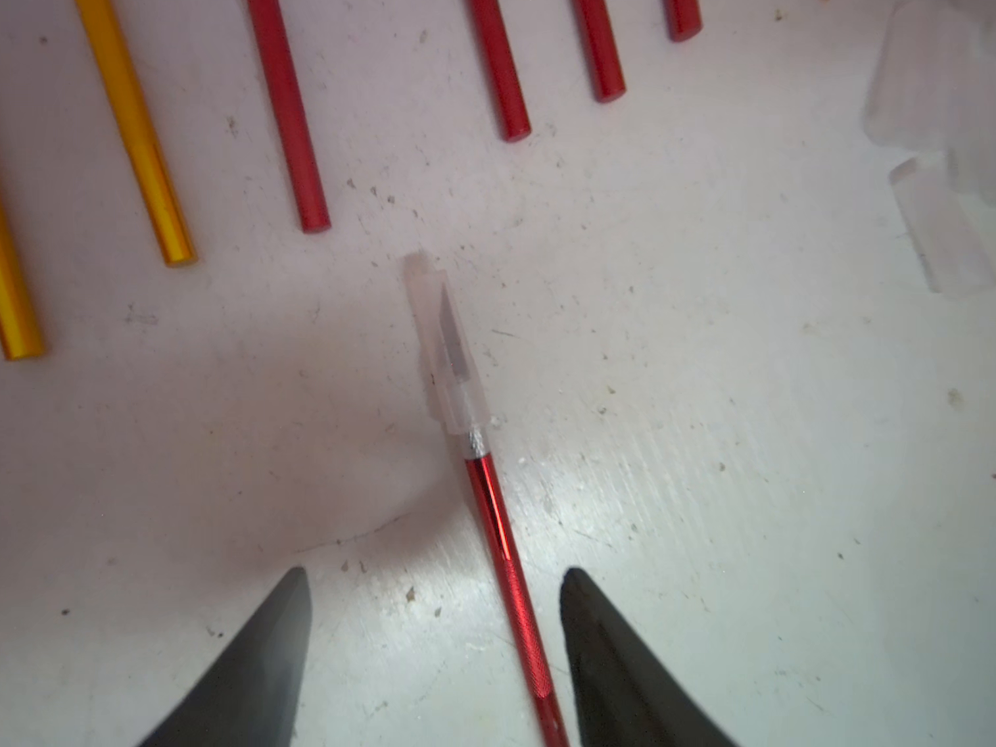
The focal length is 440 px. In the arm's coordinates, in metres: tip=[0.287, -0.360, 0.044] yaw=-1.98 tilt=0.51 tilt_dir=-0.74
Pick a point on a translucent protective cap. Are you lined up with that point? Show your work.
Translucent protective cap: at (455, 379)
Going straight down, the gripper lands at: (416, 539)
Error right in the picture ≈ 0.011 m
Error up in the picture ≈ 0.043 m
Picture right, in the arm's axes = (cos(yaw), sin(yaw)) = (cos(-1.98), sin(-1.98)) = (-0.398, -0.917)
Picture up, in the arm's axes = (-sin(yaw), cos(yaw)) = (0.917, -0.398)
Move = error right * picture right + error up * picture up = 0.011 * (-0.398, -0.917) + 0.043 * (0.917, -0.398) = (0.035, -0.027) m
Goal = tip + move = (0.287, -0.360) + (0.035, -0.027) = (0.322, -0.387) m
Distance to move = sqrt(0.035^2 + (-0.027)^2) = 0.044 m
Lined up (within 0.02 m)? 0.044 >= 0.02, so no
